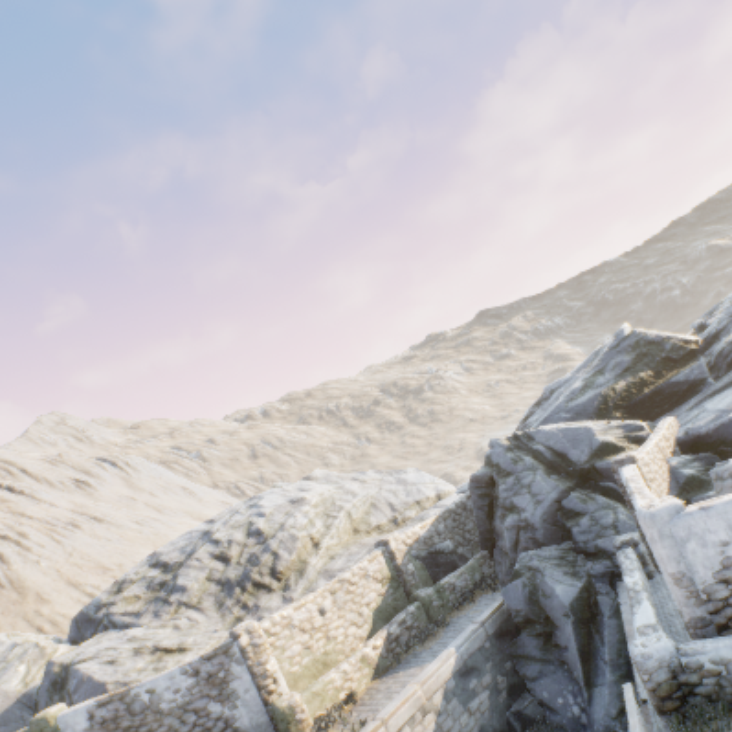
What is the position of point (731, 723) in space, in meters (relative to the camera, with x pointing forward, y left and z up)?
(7.75, -5.55, -5.45)

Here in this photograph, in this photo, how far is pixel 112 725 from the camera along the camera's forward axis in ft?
52.2

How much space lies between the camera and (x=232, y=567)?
2448cm

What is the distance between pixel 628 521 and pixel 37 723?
17.2m

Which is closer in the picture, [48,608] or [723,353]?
[723,353]

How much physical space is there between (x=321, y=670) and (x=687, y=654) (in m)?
11.1

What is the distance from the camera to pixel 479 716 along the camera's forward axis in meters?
15.1

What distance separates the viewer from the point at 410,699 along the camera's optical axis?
1391cm

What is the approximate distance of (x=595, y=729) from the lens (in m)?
13.8

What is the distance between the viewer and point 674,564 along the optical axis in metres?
8.81

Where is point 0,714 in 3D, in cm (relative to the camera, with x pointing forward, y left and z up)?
(2016, 1202, -1178)

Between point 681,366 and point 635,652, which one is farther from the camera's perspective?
point 681,366

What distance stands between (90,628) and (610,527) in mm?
21193

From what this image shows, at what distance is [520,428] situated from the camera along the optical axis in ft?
106

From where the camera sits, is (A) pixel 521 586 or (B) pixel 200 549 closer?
(A) pixel 521 586

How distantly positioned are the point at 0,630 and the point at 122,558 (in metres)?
12.0

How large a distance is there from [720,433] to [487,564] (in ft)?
31.5

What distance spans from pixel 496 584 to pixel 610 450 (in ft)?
20.5

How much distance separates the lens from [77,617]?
25736 millimetres

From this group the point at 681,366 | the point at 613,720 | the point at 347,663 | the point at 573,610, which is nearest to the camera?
the point at 613,720

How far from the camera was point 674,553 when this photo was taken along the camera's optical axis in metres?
8.82

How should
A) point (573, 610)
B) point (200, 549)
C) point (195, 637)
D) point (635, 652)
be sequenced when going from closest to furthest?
point (635, 652)
point (573, 610)
point (195, 637)
point (200, 549)

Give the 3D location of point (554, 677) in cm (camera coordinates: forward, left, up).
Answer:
(1528, -539, -892)
